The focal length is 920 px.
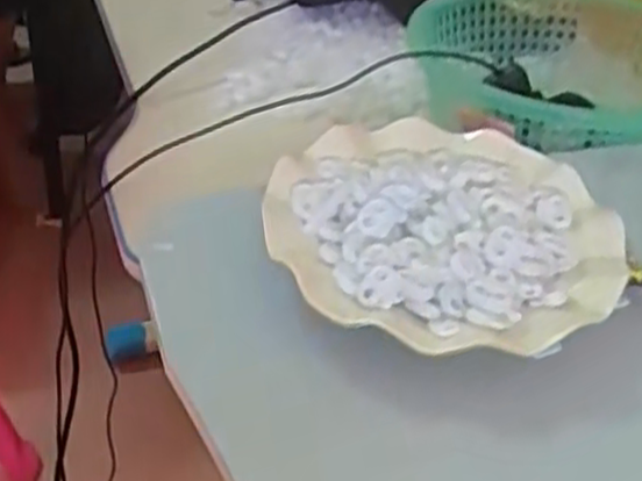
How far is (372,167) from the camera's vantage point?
0.495 meters

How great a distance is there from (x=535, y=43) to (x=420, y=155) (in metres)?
0.295

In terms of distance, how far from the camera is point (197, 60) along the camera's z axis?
77.2 cm

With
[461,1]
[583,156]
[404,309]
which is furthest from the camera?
[461,1]

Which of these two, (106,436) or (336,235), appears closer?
(336,235)

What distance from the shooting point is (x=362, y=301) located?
42.4 cm

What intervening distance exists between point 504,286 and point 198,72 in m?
0.416

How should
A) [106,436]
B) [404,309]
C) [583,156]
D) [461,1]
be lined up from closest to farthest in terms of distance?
[404,309] < [583,156] < [461,1] < [106,436]

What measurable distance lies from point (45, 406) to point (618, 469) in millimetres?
1117

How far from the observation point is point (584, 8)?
0.756m

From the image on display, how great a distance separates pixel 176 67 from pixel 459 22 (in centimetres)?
22.6

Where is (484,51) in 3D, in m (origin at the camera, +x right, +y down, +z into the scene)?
(0.133, -0.154, 0.754)

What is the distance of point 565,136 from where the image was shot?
0.605 metres

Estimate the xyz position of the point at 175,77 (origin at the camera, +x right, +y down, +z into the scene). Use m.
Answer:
(-0.118, -0.132, 0.734)

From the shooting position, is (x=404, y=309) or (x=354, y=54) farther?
(x=354, y=54)

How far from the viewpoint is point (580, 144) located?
608 mm

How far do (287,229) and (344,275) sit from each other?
38 mm

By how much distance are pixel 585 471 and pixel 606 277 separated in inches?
3.70

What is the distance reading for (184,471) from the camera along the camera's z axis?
3.637 ft

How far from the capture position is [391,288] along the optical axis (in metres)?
0.424

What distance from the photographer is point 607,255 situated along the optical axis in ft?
1.529

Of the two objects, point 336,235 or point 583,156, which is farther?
point 583,156

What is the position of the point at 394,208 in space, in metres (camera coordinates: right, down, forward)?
(0.038, -0.016, 0.469)
